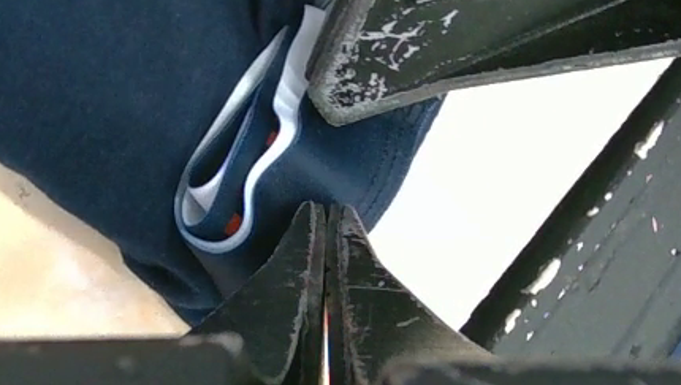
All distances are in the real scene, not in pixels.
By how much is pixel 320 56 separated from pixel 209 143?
0.03m

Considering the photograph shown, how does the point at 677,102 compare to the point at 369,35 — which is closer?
the point at 369,35

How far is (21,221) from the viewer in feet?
0.47

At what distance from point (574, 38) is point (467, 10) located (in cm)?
2.2

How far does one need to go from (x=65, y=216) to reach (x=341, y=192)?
6.0cm

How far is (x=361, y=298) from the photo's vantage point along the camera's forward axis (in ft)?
0.31

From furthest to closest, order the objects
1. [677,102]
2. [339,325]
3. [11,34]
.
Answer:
[677,102]
[11,34]
[339,325]

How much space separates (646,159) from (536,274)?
60 millimetres

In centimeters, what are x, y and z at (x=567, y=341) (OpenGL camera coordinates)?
(7.1, -4.6, -21.9)

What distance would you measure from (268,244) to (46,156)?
0.05 meters

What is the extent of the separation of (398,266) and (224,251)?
2.45 inches

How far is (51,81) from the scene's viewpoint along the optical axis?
13.7 cm

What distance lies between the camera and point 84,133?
0.14m

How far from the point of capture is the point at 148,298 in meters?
0.16

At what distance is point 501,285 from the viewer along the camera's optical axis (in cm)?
20.9

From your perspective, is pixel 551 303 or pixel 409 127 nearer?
pixel 409 127

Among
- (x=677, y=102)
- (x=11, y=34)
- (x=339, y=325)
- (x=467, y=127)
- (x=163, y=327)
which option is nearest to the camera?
(x=339, y=325)

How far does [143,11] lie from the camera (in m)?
0.14

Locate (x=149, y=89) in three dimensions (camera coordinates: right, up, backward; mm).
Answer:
(-41, 22, -145)

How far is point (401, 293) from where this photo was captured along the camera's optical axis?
9.7 centimetres

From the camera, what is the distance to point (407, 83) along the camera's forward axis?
0.14 meters

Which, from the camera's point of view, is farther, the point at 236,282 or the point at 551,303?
the point at 551,303

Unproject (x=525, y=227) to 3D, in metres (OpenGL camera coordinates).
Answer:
(0.056, -0.010, -0.211)
